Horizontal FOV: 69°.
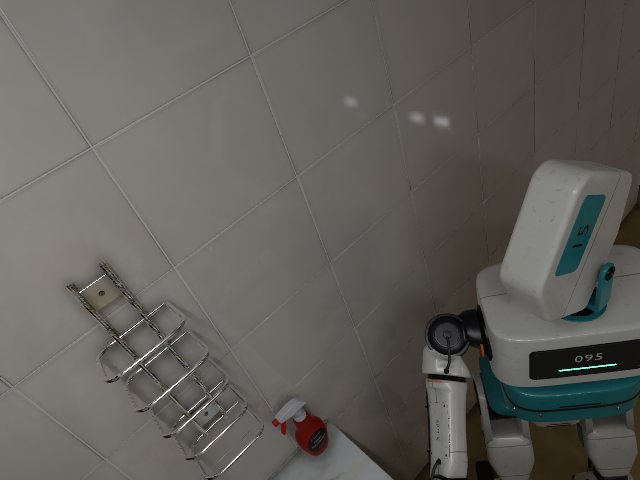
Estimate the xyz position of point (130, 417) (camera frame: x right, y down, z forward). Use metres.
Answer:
(-0.360, 0.338, 0.886)

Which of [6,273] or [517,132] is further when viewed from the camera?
[517,132]

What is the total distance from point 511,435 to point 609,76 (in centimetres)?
141.2

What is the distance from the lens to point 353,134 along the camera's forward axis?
1.019m

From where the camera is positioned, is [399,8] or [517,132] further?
[517,132]

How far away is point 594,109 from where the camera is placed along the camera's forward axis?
1.819 meters

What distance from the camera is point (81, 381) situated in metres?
0.795

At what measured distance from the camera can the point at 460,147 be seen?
1.303m

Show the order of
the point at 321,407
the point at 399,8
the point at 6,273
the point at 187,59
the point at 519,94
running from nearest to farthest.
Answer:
the point at 6,273 < the point at 187,59 < the point at 399,8 < the point at 321,407 < the point at 519,94

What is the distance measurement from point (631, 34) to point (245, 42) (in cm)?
174.4

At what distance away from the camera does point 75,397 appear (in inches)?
31.41

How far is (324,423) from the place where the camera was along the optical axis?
124.3 cm

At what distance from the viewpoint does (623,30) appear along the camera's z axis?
174.6 cm

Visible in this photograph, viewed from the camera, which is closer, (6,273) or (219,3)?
(6,273)

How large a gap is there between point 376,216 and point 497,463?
2.577 ft

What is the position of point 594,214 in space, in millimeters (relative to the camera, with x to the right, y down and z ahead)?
(398, -37, 675)

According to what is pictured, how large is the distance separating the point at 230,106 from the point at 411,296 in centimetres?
83.9

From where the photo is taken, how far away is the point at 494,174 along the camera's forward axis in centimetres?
147.9

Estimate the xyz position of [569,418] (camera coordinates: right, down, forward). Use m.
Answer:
(0.549, 0.393, 1.024)

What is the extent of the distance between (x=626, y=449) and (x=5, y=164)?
1.519m

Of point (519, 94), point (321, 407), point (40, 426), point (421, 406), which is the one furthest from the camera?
point (421, 406)

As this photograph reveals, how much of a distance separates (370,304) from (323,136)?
1.699 feet

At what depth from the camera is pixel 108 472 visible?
0.896 meters
